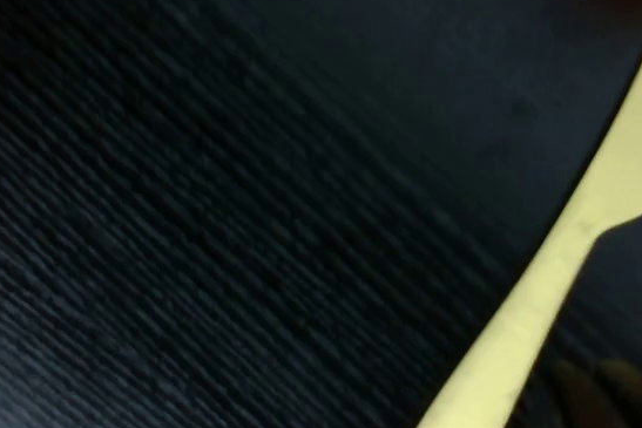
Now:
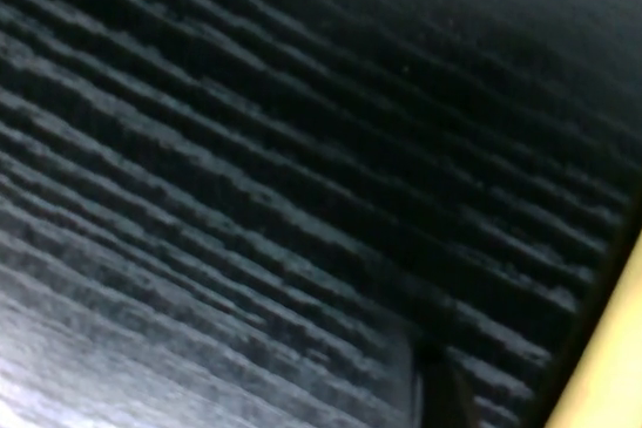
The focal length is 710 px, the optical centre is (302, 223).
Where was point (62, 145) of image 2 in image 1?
[283, 109]
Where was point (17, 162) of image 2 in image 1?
[258, 111]
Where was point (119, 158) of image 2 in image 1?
[309, 121]
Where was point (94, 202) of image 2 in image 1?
[290, 140]
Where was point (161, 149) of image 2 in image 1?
[331, 122]
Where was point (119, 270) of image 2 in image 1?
[292, 179]
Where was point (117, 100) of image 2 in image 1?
[316, 93]
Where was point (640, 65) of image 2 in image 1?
[574, 136]
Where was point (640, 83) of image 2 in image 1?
[573, 145]
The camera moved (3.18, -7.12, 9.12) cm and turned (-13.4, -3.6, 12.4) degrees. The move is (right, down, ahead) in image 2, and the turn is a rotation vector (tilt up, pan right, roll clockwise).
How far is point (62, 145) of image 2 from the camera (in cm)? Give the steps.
In image 1: (283, 109)
Lens distortion: small
Corrected for the turn = (283, 109) rotated by (13.4, 3.6, -12.4) degrees = (283, -67)
Disparity in x = 283 − 62 = 221 px
Pixels from centre = 283 − 302 = -19 px
Depth = (focal length × move right − pixels from centre × move ahead) ÷ disparity = (710 × 3.18 − (-19) × 9.12) ÷ 221 = (2257.8 − (-173.28)) ÷ 221 = 2431.08 ÷ 221 = 11.0 cm
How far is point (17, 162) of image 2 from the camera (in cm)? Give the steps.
In image 1: (258, 111)
Lens distortion: small
Corrected for the turn = (258, 111) rotated by (13.4, 3.6, -12.4) degrees = (258, -59)
Disparity in x = 258 − 17 = 241 px
Pixels from centre = 258 − 302 = -44 px
Depth = (focal length × move right − pixels from centre × move ahead) ÷ disparity = (710 × 3.18 − (-44) × 9.12) ÷ 241 = (2257.8 − (-401.28)) ÷ 241 = 2659.08 ÷ 241 = 11.0 cm
